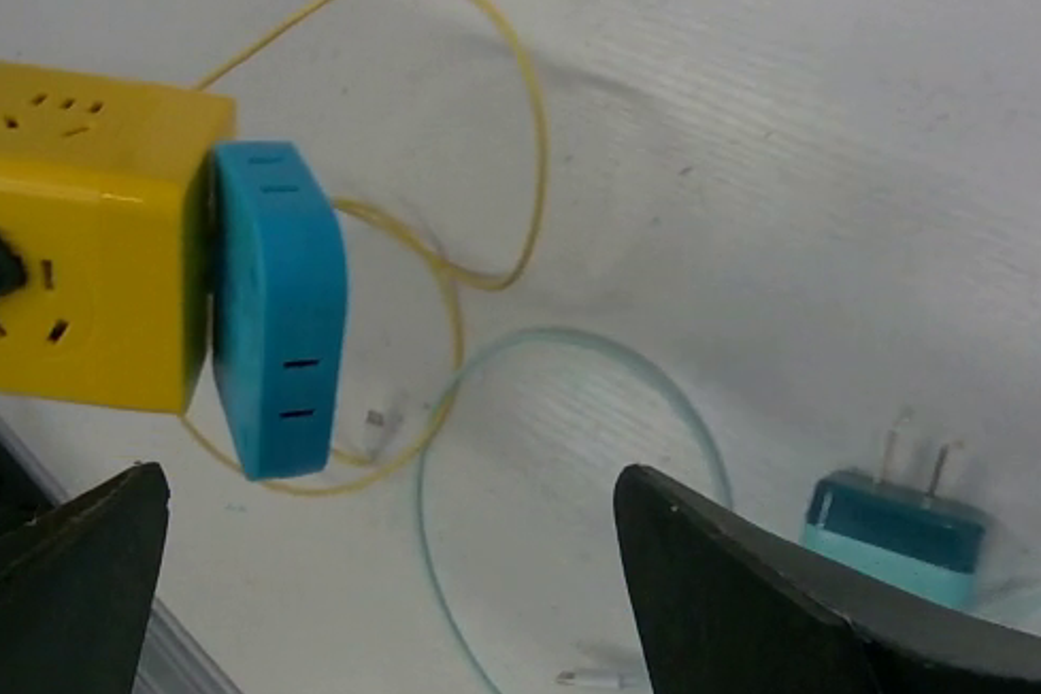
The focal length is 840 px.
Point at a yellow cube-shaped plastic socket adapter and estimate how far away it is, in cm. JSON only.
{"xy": [86, 169], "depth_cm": 16.0}
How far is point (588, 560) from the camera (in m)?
0.301
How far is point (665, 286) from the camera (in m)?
0.280
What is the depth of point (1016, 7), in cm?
21.9
